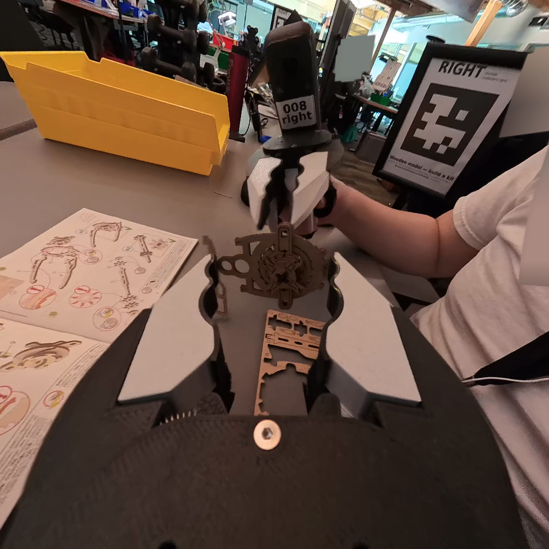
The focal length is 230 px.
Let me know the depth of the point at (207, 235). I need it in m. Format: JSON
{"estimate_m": 0.311}
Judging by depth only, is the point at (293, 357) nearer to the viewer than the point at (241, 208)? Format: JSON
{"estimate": true}
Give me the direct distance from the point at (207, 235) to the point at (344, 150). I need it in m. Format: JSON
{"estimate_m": 4.614}
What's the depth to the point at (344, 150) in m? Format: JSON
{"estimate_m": 4.149}
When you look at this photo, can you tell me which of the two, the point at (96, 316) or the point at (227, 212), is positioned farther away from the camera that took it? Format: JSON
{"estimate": "point at (227, 212)"}
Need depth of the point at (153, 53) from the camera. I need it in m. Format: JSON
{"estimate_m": 0.805}
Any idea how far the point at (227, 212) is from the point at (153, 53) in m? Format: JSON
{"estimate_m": 0.879}
